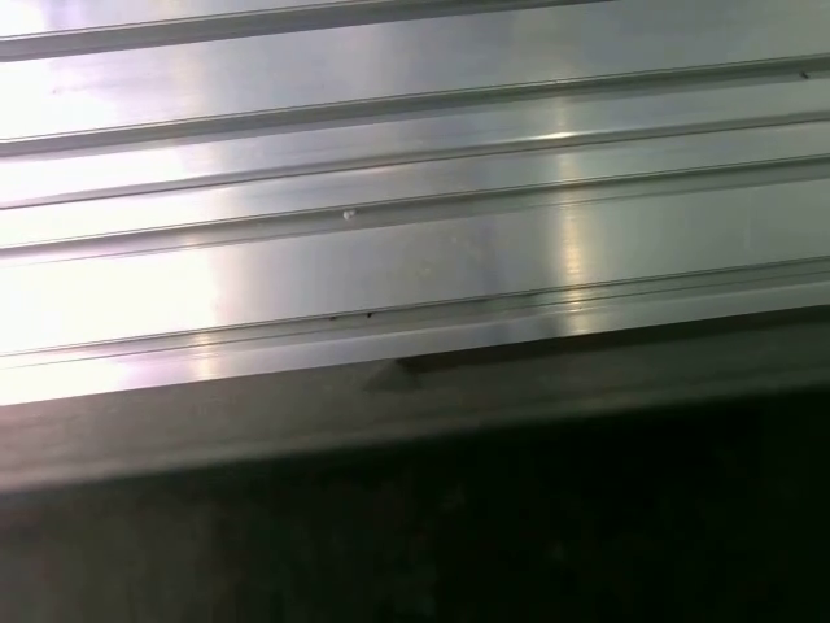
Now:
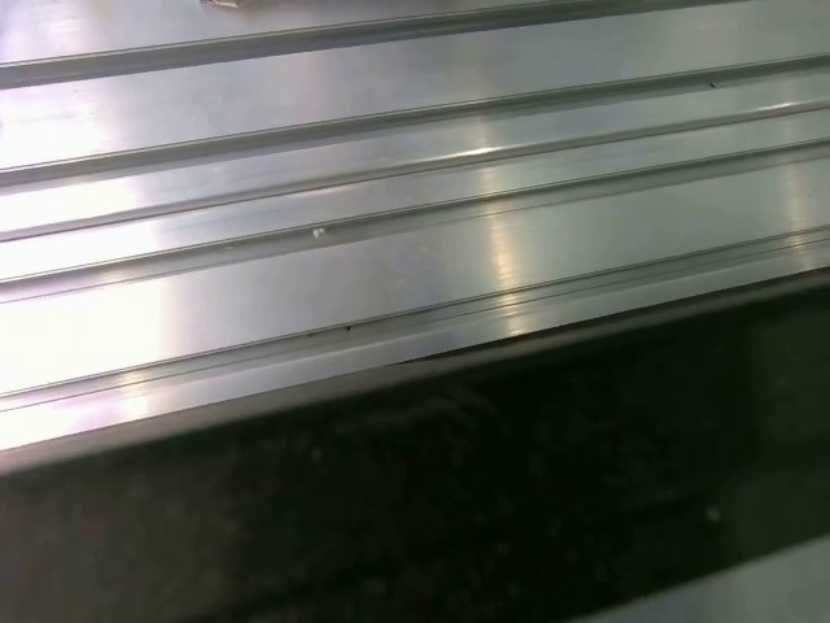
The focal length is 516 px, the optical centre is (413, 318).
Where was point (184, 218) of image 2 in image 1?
[220, 191]
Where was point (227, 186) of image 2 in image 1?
[265, 160]
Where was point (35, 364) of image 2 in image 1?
[72, 322]
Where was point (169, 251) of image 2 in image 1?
[200, 223]
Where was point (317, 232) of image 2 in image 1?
[347, 215]
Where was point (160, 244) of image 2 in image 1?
[194, 215]
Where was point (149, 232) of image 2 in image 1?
[186, 203]
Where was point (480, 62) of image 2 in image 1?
[545, 40]
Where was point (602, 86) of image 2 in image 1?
[687, 71]
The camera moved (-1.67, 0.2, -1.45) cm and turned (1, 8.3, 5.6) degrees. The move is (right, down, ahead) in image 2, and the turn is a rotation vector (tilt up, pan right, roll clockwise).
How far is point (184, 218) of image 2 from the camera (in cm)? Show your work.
In image 1: (220, 191)
Lens distortion: small
Without the rotation = (220, 191) rotated by (-1, -8.3, -5.6) degrees = (118, 216)
Disparity in x = 118 - 184 = -66 px
Pixels from centre = 118 - 413 = -295 px
Depth = (focal length · move right - pixels from centre · move ahead) / disparity = (516 · (-1.67) - (-295) · (-1.45)) / (-66) = (-861.72 - 427.75) / (-66) = -1289.47 / (-66) = 19.5 cm
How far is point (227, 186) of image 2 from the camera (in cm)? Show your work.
In image 1: (265, 160)
Lens distortion: small
Without the rotation = (265, 160) rotated by (-1, -8.3, -5.6) degrees = (166, 181)
Disparity in x = 166 - 227 = -61 px
Pixels from centre = 166 - 413 = -247 px
Depth = (focal length · move right - pixels from centre · move ahead) / disparity = (516 · (-1.67) - (-247) · (-1.45)) / (-61) = (-861.72 - 358.15) / (-61) = -1219.87 / (-61) = 20.0 cm
